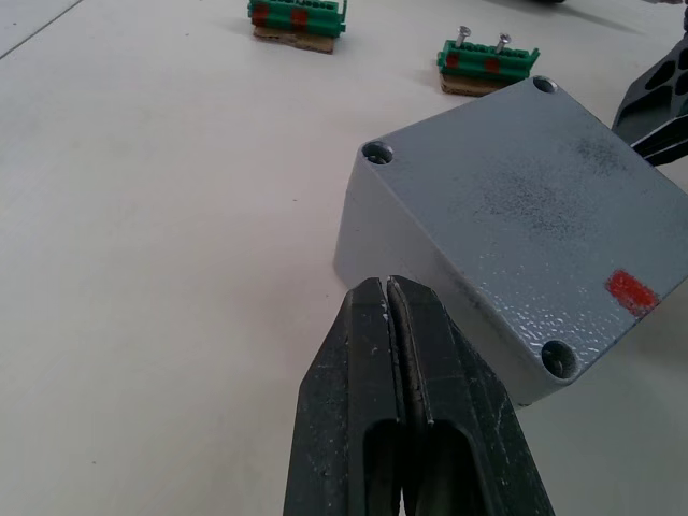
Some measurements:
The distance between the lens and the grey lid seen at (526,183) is 0.11 metres.
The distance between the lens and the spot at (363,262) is 0.12 metres.
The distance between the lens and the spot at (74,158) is 0.15 metres.
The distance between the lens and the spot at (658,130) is 0.14 metres.
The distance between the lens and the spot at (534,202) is 0.11 metres.
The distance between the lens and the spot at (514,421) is 0.06 metres.
